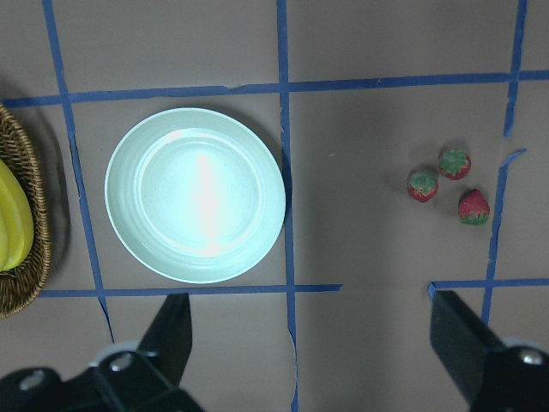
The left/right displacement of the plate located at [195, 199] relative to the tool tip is 0.117 m left.
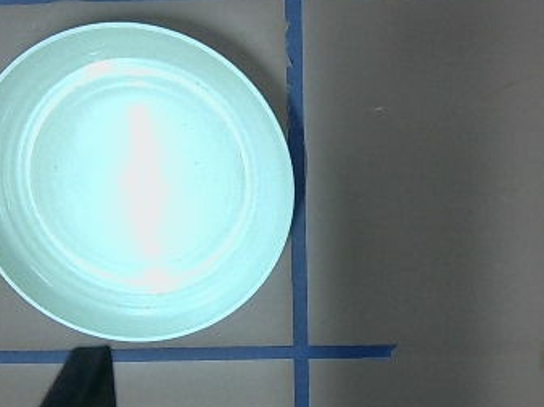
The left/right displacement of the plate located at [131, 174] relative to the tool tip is 0.114 m left.
